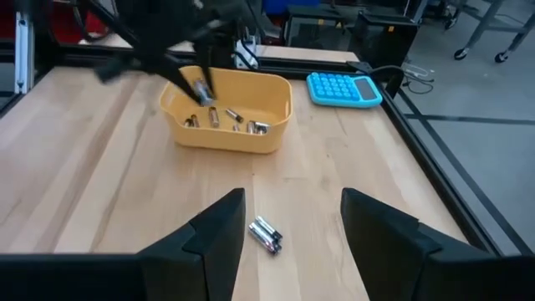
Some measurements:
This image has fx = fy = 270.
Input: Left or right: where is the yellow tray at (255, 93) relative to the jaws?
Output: Left.
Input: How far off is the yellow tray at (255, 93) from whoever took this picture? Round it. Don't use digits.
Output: Fifty-two centimetres.
